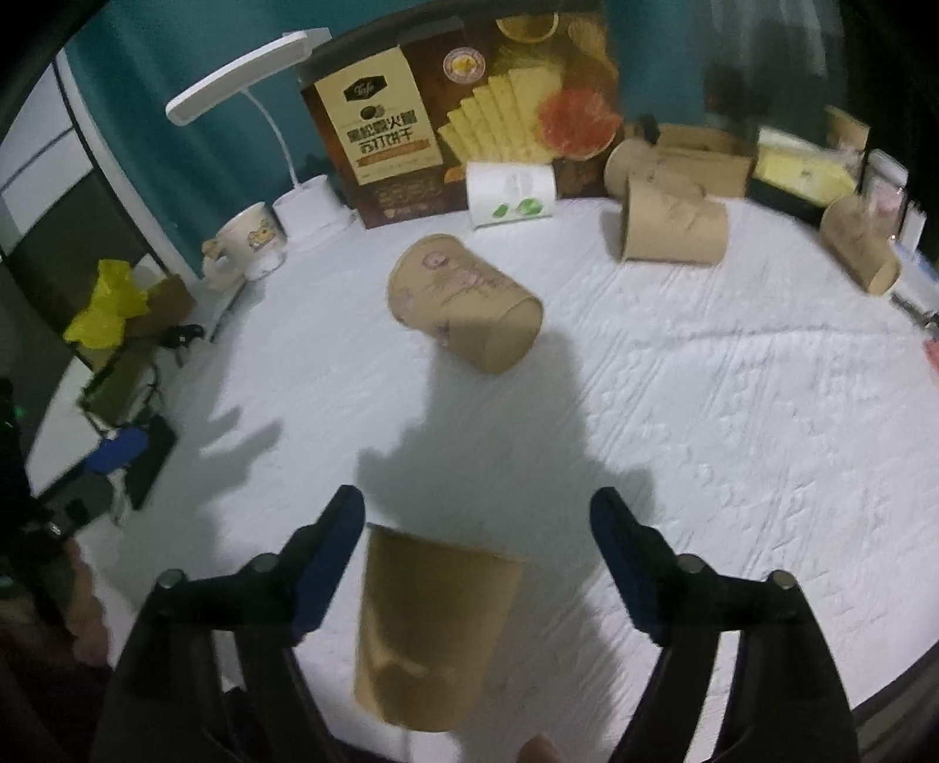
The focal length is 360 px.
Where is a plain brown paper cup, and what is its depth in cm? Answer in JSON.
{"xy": [445, 292], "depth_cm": 20.5}
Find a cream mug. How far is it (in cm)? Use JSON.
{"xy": [246, 247], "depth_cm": 42.3}
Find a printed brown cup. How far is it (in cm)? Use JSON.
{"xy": [666, 226], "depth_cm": 21.2}
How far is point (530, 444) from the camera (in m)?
0.20
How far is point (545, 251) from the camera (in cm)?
29.7
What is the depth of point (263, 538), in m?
0.20
